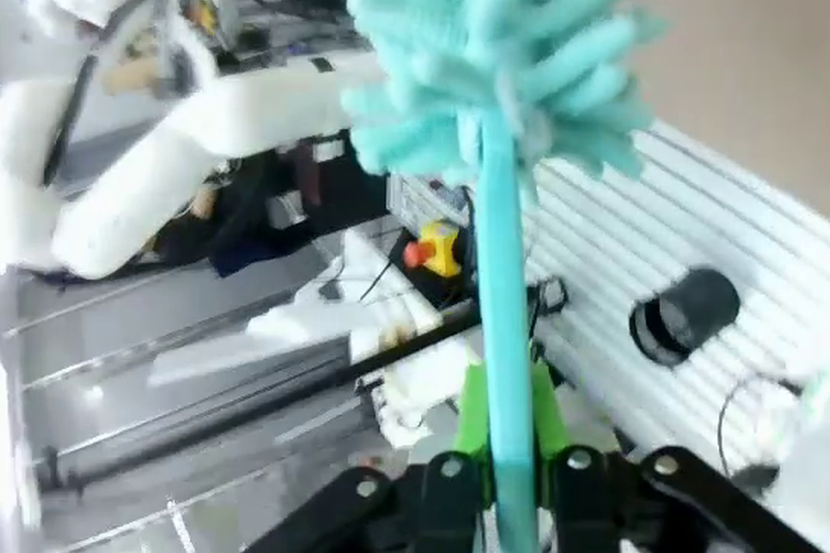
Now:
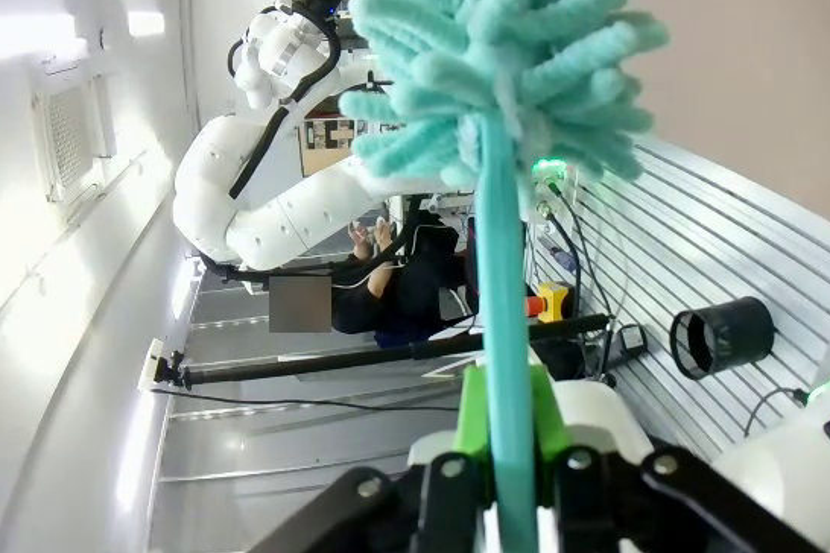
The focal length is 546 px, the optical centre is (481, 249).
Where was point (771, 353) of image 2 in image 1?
[736, 326]
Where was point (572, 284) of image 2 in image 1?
[461, 226]
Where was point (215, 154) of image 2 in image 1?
[19, 138]
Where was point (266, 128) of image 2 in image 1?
[75, 86]
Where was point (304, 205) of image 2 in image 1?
[140, 189]
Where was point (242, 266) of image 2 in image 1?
[76, 273]
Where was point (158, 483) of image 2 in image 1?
[30, 469]
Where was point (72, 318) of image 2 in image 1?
out of view
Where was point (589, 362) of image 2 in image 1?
hidden
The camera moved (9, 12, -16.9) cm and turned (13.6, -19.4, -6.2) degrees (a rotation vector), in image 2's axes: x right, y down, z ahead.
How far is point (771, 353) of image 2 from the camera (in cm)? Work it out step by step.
Match in image 1: (736, 326)
Lens distortion: too large to triangulate
Depth ≈ 57.2 cm
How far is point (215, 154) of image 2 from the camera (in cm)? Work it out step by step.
Match in image 1: (19, 138)
Lens distortion: too large to triangulate
Depth ≈ 92.1 cm
